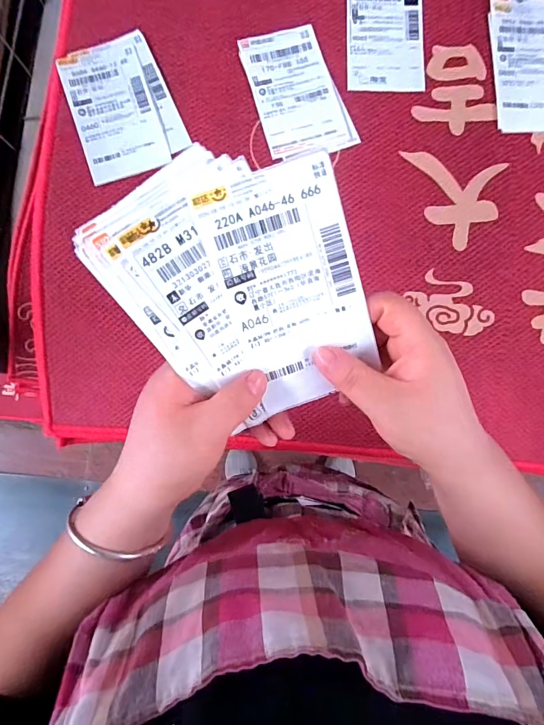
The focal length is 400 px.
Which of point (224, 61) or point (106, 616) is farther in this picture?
point (224, 61)

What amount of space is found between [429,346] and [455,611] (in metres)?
0.139

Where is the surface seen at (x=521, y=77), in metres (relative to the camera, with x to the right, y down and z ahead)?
(0.243, -0.279, 0.393)

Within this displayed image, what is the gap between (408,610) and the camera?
0.689ft

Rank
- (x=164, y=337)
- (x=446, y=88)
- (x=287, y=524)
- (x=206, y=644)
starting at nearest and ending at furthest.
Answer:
1. (x=206, y=644)
2. (x=164, y=337)
3. (x=287, y=524)
4. (x=446, y=88)

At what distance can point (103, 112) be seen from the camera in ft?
1.257

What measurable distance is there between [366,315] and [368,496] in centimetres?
29.1

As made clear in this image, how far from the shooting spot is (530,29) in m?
0.398

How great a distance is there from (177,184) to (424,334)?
0.151 m

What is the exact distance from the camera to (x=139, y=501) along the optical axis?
23.1 centimetres

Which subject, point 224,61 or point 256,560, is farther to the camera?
point 224,61

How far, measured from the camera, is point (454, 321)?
0.374 meters

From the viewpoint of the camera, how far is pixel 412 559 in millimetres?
243

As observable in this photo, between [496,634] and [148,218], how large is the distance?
269 mm

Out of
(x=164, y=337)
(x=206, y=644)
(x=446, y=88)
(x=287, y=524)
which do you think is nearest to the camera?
(x=206, y=644)

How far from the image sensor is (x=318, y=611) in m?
0.199

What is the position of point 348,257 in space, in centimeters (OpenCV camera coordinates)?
(4.2, -5.8, 22.2)

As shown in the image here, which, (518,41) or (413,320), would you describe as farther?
(518,41)

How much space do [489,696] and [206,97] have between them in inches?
18.91

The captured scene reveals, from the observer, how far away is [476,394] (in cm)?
38.7

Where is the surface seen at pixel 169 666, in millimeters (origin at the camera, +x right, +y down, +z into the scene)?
(-46, 136, 180)

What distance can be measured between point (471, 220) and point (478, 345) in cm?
11.7

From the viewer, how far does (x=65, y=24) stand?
1.277 feet
